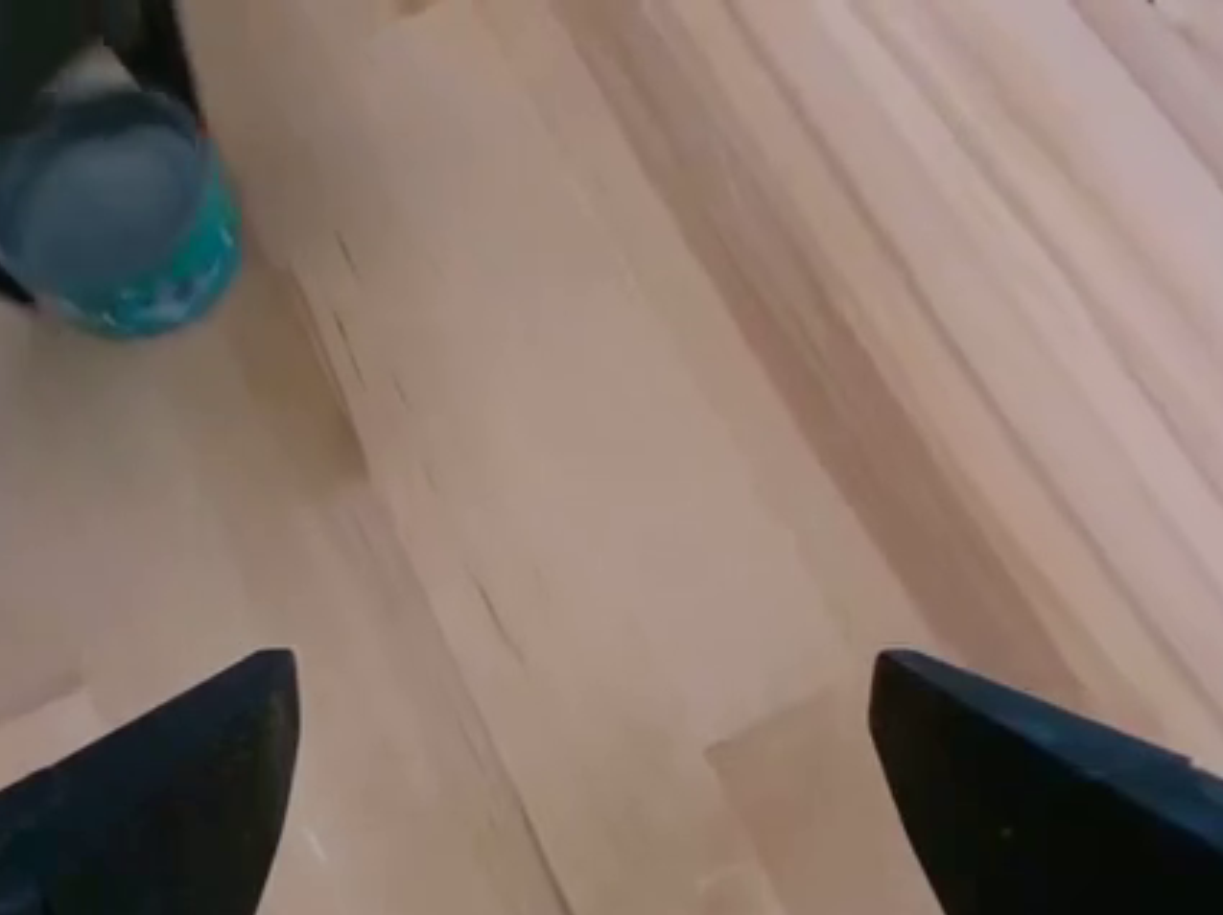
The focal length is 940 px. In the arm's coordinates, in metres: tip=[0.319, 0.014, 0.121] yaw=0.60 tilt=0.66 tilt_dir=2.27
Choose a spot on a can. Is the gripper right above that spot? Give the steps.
Can: at (110, 231)
Spot straight below the gripper: (592, 753)
Offset right in the picture ~ -0.124 m
Offset up in the picture ~ 0.134 m
Picture right, in the arm's axes = (cos(yaw), sin(yaw)) = (cos(0.60), sin(0.60)) = (0.825, 0.565)
Picture up, in the arm's axes = (-sin(yaw), cos(yaw)) = (-0.565, 0.825)
Move = offset right * picture right + offset up * picture up = -0.124 * (0.825, 0.565) + 0.134 * (-0.565, 0.825) = (-0.178, 0.040) m
Target = tip + move = (0.319, 0.014) + (-0.178, 0.040) = (0.141, 0.054) m
Length of the move = sqrt((-0.178)**2 + 0.040**2) = 0.182 m
Lined up (within 0.02 m)? 0.182 >= 0.02, so no
